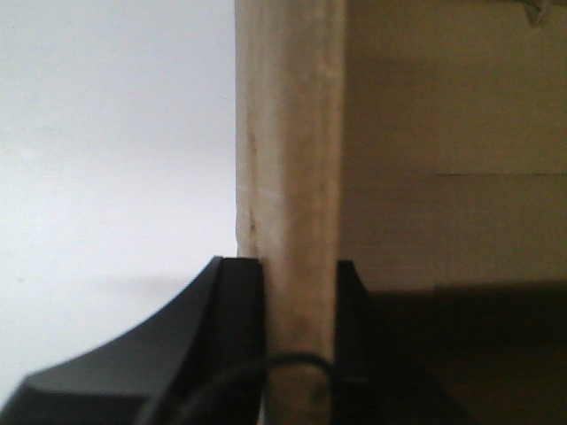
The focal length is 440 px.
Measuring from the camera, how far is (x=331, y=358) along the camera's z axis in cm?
7.4

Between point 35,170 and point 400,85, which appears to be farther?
point 35,170

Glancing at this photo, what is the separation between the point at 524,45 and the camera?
346 mm

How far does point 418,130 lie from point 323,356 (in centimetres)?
27.9

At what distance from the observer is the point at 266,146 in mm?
100

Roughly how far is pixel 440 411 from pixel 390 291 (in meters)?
0.27

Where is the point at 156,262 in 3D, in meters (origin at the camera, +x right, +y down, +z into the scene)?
(-0.110, 0.067, 0.412)

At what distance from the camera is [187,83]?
1.735ft

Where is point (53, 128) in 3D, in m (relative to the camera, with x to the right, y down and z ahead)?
(-0.228, -0.065, 0.457)

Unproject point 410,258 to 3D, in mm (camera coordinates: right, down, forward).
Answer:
(100, 49, 322)

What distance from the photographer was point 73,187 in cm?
42.9

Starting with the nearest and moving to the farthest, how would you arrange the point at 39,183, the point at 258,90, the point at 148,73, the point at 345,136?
the point at 258,90, the point at 345,136, the point at 39,183, the point at 148,73

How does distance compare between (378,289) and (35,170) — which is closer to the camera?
(378,289)

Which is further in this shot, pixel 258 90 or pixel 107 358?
pixel 258 90

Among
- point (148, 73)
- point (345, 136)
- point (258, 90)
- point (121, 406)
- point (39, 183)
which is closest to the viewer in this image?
point (121, 406)

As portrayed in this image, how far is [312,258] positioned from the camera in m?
0.07

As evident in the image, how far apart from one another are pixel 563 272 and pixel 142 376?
0.38m

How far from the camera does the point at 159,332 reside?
0.249ft

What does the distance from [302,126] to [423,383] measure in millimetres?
45

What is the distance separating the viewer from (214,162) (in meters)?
0.48

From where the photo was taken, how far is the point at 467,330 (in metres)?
0.33

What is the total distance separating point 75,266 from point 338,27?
0.39 metres

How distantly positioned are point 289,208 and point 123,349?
3.5cm
